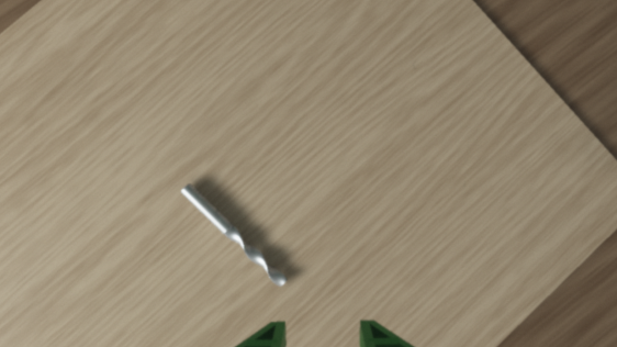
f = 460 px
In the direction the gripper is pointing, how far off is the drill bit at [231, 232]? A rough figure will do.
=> 8 cm.
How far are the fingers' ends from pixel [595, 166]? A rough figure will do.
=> 16 cm.
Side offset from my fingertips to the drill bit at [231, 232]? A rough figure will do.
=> Left by 4 cm.
